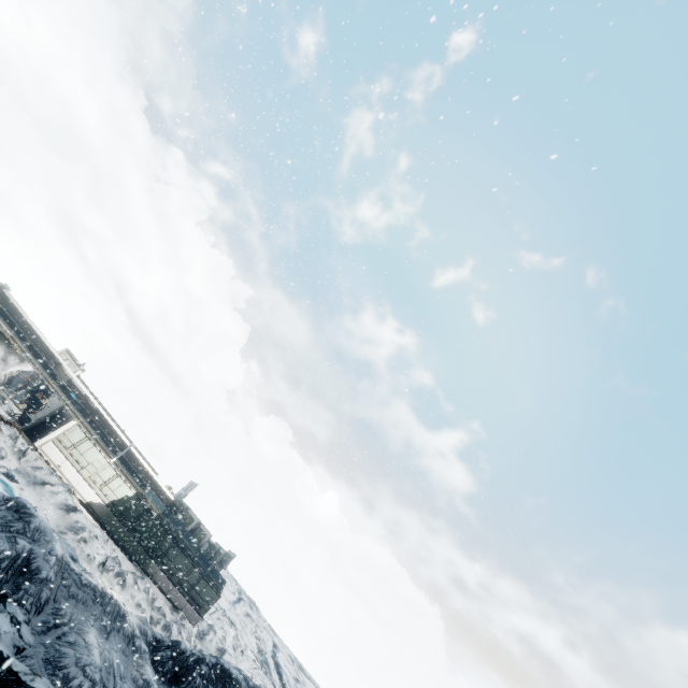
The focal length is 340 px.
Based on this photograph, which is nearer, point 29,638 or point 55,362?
point 29,638

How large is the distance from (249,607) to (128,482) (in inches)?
1446

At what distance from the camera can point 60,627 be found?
11.0 metres

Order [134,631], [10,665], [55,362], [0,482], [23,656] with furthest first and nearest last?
[55,362], [0,482], [134,631], [23,656], [10,665]

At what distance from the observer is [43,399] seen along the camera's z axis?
103ft

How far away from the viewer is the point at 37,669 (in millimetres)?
9391

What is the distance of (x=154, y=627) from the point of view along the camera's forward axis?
870 inches

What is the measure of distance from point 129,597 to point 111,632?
11.1 metres

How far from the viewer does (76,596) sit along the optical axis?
1237cm

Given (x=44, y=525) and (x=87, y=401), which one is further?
(x=87, y=401)

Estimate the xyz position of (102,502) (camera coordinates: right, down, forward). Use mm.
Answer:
(-17956, 11797, 25594)

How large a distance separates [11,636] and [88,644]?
2.69 m

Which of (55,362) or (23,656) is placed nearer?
(23,656)

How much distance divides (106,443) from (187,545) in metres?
14.0

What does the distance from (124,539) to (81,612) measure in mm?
16280

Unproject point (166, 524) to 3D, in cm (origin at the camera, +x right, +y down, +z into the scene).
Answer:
(-1400, 1417, 2708)

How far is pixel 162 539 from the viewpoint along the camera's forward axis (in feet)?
89.1

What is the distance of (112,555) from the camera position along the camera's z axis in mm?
23562

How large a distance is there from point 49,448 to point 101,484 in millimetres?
4325

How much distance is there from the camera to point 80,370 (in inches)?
1227

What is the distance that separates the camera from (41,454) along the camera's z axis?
24.3 metres

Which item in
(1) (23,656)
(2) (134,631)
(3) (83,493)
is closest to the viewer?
(1) (23,656)

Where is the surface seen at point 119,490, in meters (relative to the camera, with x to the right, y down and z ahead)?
(-17.14, 11.22, 26.31)
